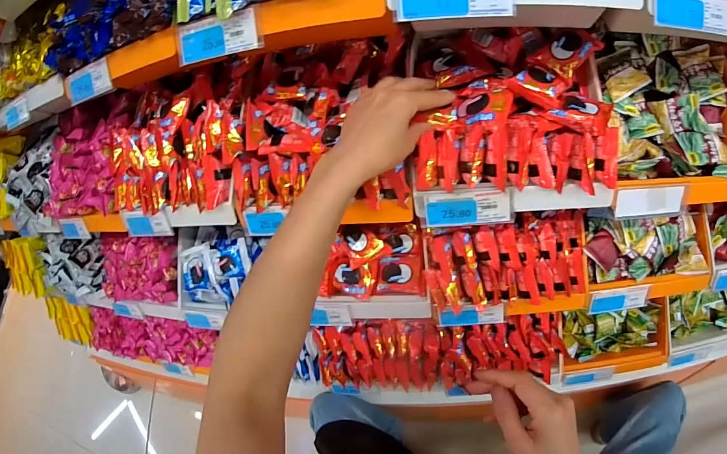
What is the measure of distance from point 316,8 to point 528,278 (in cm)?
40.3

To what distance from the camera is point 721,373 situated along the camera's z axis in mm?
732

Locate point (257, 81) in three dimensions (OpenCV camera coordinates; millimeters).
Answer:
(-147, -183, 489)

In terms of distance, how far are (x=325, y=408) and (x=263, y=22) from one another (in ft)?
2.040

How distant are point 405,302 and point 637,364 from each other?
47.8 cm

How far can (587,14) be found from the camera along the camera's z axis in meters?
0.314

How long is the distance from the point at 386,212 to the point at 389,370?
1.167 ft

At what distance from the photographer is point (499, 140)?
1.190 feet

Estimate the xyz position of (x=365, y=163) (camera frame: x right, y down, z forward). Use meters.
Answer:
(0.001, -0.052, 0.325)

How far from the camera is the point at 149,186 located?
1.538 ft

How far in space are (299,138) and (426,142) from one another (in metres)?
0.142

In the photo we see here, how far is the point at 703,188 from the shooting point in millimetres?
329

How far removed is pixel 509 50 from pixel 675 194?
26.3cm

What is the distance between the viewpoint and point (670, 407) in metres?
0.492

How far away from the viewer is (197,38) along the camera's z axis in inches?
13.12

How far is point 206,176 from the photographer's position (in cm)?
44.9

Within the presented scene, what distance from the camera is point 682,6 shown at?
0.214 m

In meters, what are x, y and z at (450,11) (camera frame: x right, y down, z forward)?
(0.061, -0.168, 0.274)
